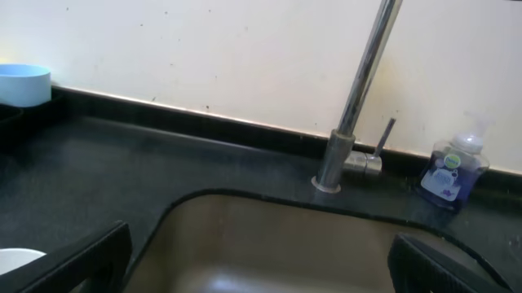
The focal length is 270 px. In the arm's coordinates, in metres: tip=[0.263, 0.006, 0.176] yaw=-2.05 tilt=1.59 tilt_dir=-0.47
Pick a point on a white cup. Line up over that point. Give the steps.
White cup: at (15, 256)
Where the gripper would land: below the picture
Error right in the picture ≈ -0.199 m
Error up in the picture ≈ 0.087 m
Picture right, in the arm's axes = (cos(yaw), sin(yaw)) = (cos(-2.05), sin(-2.05)) = (-0.461, -0.887)
Picture up, in the arm's axes = (-sin(yaw), cos(yaw)) = (0.887, -0.461)
Move = error right × picture right + error up × picture up = -0.199 × (-0.461, -0.887) + 0.087 × (0.887, -0.461) = (0.169, 0.136) m
Target = tip + move = (0.263, 0.006) + (0.169, 0.136) = (0.432, 0.142) m
Length of the move = √(0.169² + 0.136²) = 0.217 m
Already lined up (within 0.02 m)? 0.217 ≥ 0.02, so no
